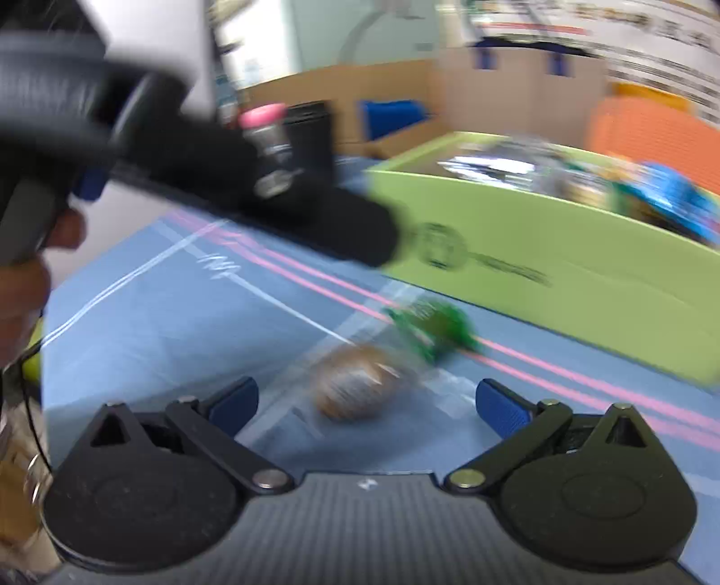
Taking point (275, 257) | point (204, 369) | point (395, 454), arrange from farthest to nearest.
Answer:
point (275, 257) → point (204, 369) → point (395, 454)

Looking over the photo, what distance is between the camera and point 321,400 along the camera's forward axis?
0.559 feet

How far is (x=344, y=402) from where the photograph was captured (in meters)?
0.17

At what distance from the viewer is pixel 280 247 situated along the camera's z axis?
34.1cm

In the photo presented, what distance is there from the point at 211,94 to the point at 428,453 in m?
0.88

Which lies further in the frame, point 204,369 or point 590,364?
point 204,369

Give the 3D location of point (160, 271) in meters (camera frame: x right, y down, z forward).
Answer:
(-0.258, -0.038, 0.351)

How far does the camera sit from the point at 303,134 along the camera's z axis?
39.4cm

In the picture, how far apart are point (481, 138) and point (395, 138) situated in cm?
35.5

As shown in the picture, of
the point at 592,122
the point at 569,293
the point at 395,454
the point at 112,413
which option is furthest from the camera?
the point at 592,122

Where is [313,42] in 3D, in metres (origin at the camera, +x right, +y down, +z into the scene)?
(-0.263, -1.172, 1.168)

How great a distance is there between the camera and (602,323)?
0.17 m

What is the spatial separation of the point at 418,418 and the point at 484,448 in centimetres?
3.9

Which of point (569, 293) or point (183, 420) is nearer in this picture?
point (183, 420)

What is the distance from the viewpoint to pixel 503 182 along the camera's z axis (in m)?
0.19

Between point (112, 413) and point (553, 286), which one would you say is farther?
point (553, 286)

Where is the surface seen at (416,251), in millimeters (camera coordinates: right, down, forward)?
(32, -36, 237)

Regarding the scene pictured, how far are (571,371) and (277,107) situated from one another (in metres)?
0.53

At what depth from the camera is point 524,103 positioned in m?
0.62

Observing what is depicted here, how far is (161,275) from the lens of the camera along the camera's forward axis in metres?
0.34

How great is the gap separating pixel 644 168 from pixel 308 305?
29.6 centimetres

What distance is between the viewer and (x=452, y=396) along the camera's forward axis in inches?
6.98

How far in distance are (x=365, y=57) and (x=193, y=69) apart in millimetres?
774
